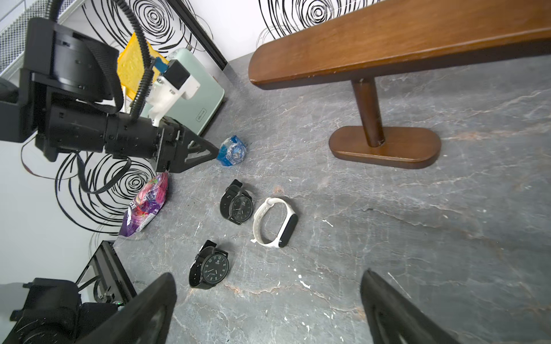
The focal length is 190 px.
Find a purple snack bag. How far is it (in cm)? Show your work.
Pixel: (144, 207)
Endpoints: (135, 196), (156, 214)
Size in the image = sqrt((156 - 135)^2 + (214 - 196)^2) = 28 px
Real size ≈ 7.0 cm
Distance from the camera = focal length * real size / size in the image = 190 * 7.0 / 28 = 47.5 cm
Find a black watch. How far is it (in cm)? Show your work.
Pixel: (236, 202)
Endpoints: (224, 218), (247, 192)
Size in the image = sqrt((247 - 224)^2 + (218 - 192)^2) = 35 px
Real size ≈ 5.5 cm
Distance from the camera = focal length * real size / size in the image = 190 * 5.5 / 35 = 29.9 cm
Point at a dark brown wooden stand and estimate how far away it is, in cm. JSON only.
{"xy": [402, 147], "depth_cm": 22.5}
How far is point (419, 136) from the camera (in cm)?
22.0
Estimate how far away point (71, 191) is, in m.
0.526
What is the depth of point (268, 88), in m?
0.222
